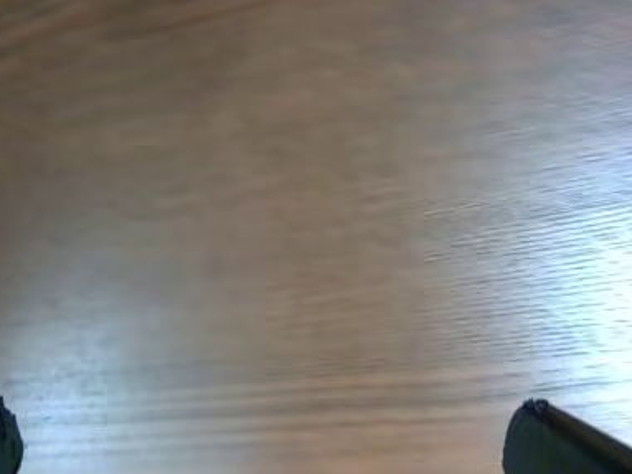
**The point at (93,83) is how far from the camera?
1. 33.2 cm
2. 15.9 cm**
2. 15.9 cm

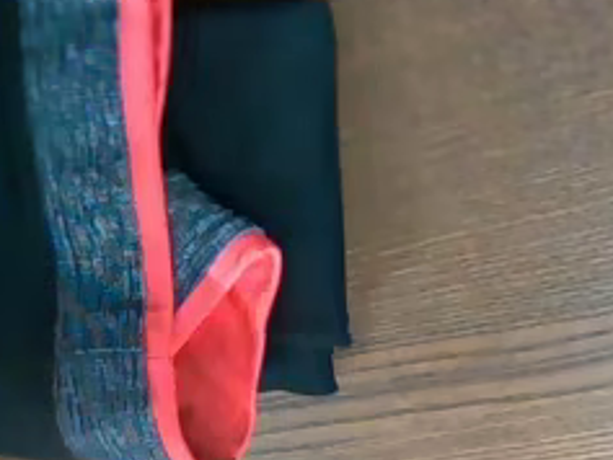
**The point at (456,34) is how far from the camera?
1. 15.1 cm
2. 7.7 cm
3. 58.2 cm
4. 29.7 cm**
4. 29.7 cm

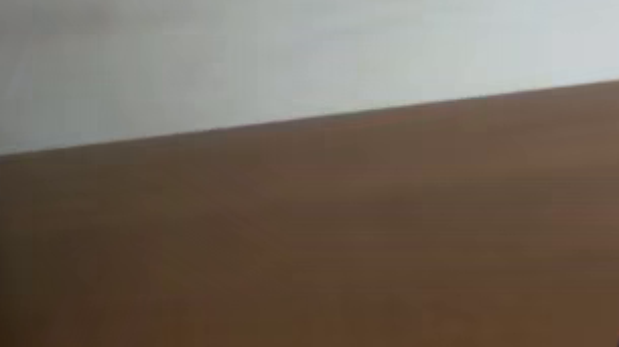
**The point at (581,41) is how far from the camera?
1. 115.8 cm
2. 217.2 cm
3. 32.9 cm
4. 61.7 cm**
4. 61.7 cm

